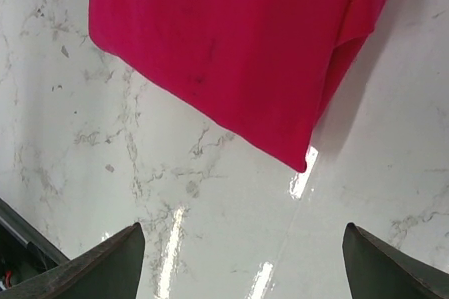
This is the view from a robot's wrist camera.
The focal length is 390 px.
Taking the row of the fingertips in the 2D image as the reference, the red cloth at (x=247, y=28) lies above it.
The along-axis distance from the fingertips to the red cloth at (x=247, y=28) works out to 0.09 m.
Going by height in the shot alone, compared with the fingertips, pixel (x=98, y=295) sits lower.
